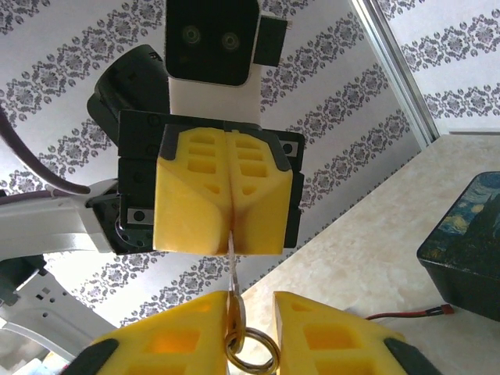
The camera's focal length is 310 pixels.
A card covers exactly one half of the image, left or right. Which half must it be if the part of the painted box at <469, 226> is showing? left
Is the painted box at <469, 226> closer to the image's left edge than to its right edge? no
